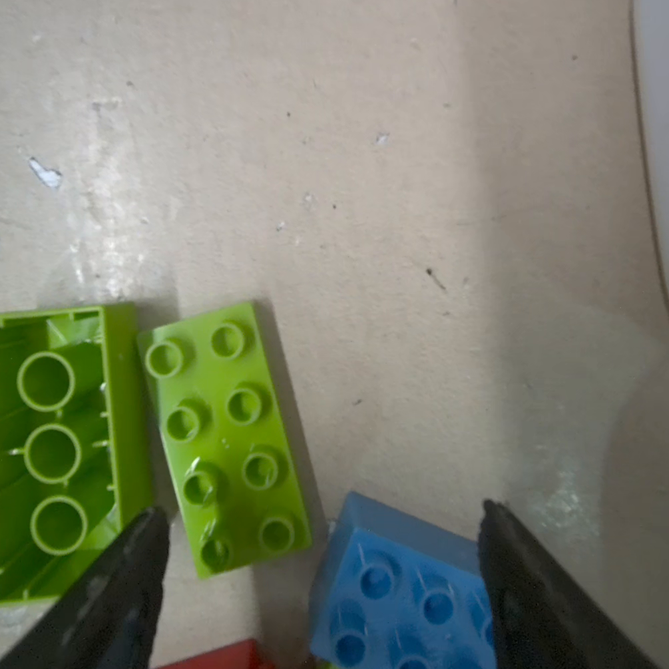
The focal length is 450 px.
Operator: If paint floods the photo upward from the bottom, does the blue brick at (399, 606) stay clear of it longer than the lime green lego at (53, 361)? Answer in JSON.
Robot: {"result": "no"}
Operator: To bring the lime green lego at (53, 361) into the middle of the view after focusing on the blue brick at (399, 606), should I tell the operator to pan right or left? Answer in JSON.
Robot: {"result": "left"}
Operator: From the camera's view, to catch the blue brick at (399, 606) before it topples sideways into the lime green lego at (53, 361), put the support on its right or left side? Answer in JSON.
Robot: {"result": "left"}
